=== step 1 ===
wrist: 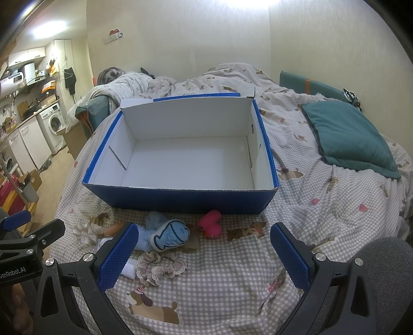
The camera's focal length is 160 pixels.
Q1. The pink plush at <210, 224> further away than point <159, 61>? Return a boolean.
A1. false

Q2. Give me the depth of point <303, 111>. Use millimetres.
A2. 685 millimeters

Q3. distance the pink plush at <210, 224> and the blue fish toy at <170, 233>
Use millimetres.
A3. 72 millimeters

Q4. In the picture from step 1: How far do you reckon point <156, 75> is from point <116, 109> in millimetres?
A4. 1086 millimeters

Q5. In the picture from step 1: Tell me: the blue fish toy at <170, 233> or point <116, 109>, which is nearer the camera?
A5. the blue fish toy at <170, 233>

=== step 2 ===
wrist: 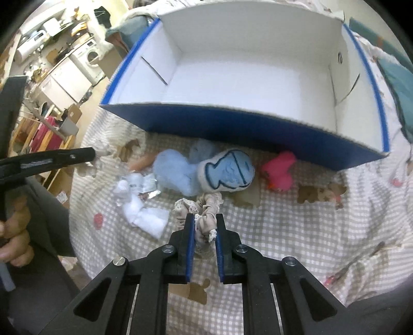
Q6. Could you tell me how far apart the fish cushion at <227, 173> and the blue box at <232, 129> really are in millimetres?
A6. 46 millimeters

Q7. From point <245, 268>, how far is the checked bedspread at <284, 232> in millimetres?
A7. 101 millimeters

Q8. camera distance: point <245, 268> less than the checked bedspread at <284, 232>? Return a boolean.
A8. true

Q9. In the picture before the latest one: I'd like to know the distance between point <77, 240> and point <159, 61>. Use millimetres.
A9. 1741 millimeters

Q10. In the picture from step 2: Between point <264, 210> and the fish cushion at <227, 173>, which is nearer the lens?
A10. the fish cushion at <227, 173>

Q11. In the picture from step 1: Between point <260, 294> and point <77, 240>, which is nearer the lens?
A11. point <260, 294>

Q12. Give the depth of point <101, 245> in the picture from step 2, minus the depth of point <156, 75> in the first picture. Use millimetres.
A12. -1208 millimeters

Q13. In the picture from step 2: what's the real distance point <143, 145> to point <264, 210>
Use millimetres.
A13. 212 millimeters

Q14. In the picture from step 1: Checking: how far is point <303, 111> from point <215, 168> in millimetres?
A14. 695 millimeters

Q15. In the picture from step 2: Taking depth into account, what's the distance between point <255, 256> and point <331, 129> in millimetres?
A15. 229 millimeters

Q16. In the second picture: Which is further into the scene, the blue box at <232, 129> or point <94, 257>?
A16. point <94, 257>

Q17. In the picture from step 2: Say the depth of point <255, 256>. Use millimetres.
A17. 70 millimeters

